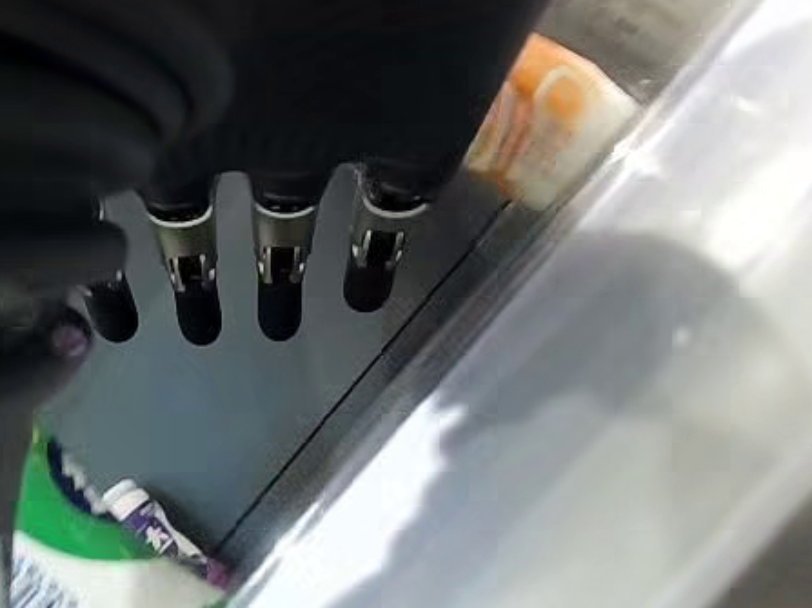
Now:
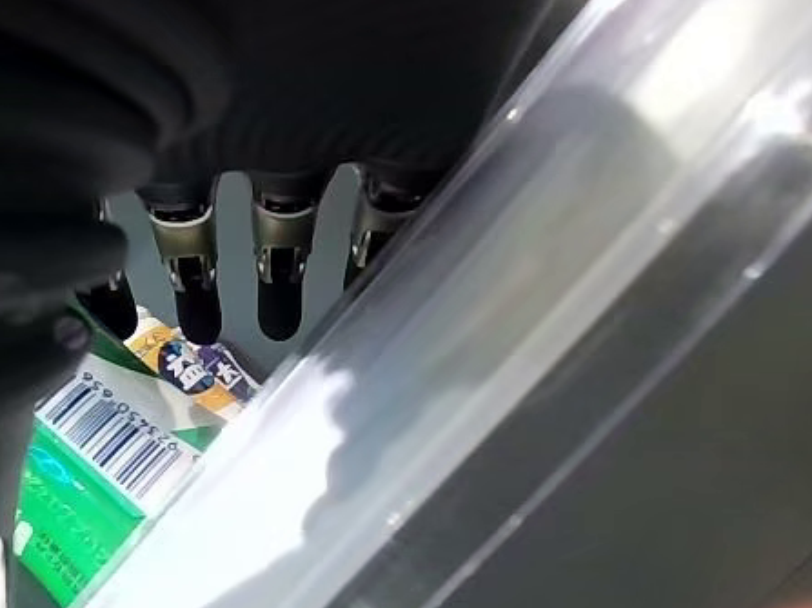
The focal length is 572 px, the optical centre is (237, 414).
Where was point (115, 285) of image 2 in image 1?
on the gripper
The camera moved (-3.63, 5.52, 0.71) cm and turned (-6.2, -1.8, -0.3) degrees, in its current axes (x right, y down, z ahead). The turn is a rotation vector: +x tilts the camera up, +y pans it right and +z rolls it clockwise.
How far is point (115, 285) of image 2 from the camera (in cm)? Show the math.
Same point in image 1: it moves with the camera, so can't triangulate
Depth by eye: about 18.4 cm
